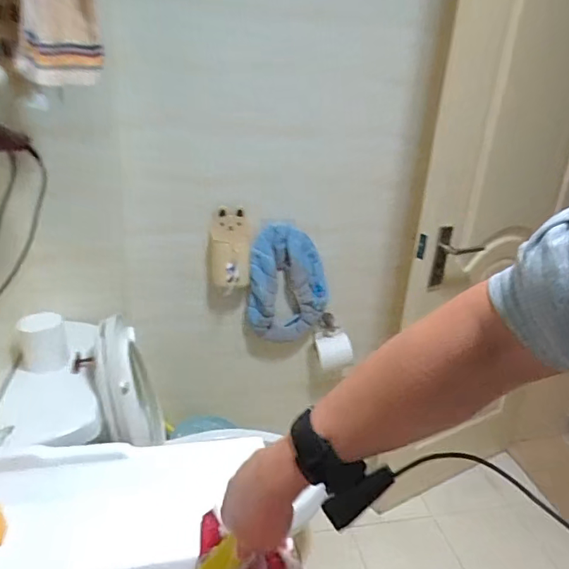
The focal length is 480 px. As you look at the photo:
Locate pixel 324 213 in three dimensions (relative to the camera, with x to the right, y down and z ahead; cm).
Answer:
(12.8, -23.0, 156.0)

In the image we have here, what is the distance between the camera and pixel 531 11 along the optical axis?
3.588 ft

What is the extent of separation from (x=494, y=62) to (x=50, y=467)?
1.200m

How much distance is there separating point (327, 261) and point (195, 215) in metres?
0.451

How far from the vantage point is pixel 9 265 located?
0.938m

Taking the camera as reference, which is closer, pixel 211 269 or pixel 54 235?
pixel 54 235

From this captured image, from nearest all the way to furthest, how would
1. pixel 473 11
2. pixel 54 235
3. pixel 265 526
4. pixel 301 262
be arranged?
1. pixel 265 526
2. pixel 473 11
3. pixel 54 235
4. pixel 301 262

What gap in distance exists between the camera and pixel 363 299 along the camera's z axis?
5.475ft

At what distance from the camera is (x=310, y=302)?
1.611 meters

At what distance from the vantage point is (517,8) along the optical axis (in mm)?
1073

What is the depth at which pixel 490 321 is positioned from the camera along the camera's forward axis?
367 mm

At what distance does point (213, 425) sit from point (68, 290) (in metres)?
0.674

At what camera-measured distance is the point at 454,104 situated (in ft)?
3.655

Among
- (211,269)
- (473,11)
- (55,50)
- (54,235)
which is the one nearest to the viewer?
(55,50)

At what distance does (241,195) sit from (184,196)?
0.172m

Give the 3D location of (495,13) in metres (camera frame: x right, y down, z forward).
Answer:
(0.466, -0.599, 1.069)

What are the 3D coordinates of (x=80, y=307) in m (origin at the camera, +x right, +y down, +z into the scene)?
(-0.555, 0.063, 1.317)

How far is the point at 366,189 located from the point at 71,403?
1050 mm

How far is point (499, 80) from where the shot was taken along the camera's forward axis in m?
1.158

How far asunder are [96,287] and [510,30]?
48.09 inches

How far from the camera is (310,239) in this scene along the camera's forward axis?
1567mm

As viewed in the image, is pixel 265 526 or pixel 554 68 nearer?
pixel 265 526

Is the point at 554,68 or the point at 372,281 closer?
the point at 554,68
